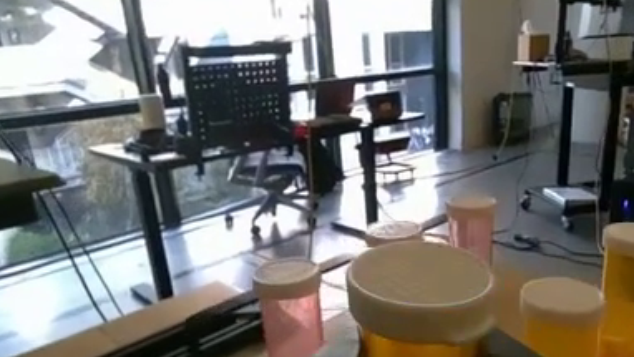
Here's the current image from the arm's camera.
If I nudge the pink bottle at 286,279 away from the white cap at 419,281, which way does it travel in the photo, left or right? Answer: left
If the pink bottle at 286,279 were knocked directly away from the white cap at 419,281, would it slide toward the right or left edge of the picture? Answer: left
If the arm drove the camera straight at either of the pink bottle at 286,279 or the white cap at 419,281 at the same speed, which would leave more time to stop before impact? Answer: the pink bottle
